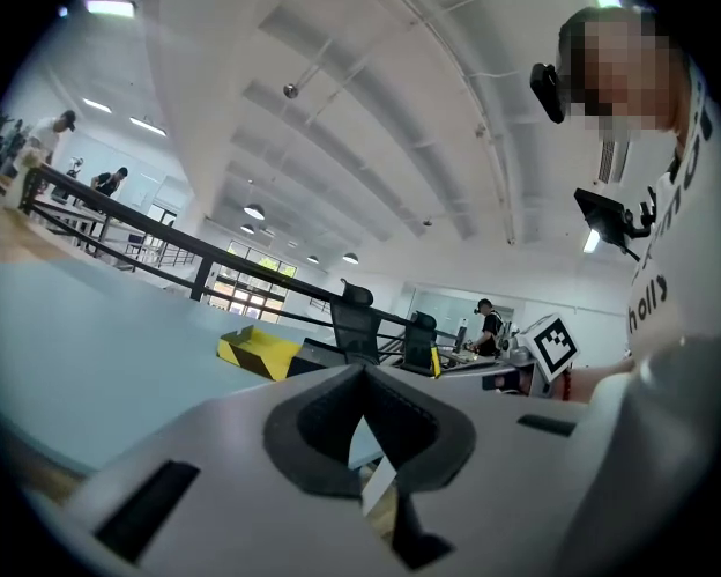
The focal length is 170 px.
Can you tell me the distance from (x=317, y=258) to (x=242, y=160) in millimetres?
4034

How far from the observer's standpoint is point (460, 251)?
4.174 meters

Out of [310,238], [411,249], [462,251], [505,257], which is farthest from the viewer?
[310,238]

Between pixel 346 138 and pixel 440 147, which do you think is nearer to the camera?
pixel 440 147

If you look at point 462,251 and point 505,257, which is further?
point 462,251

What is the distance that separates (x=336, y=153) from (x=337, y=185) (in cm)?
101.4

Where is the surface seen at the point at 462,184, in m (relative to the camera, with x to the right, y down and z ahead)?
(1.908, -1.931, 2.668)

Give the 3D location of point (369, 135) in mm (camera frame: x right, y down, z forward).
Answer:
(147, -2679, 2455)

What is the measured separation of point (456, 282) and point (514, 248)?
1617mm

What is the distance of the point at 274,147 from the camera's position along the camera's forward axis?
303.4cm

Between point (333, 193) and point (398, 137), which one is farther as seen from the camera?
point (333, 193)

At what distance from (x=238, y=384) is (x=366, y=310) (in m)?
1.041

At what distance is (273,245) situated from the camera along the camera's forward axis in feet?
20.642

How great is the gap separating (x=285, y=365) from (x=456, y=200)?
4.016 m

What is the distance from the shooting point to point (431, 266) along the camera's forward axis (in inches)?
184.09

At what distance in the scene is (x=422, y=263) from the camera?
4908 mm

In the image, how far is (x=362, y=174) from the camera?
343.6 centimetres

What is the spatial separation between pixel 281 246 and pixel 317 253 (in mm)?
1462

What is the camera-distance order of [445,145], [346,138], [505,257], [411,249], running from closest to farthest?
[445,145]
[346,138]
[505,257]
[411,249]

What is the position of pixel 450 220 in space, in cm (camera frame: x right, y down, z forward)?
(214.4, -162.5, 372.9)

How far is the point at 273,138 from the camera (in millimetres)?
2782

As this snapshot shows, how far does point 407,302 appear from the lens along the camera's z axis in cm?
512.2

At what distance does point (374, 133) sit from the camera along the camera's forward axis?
2371mm
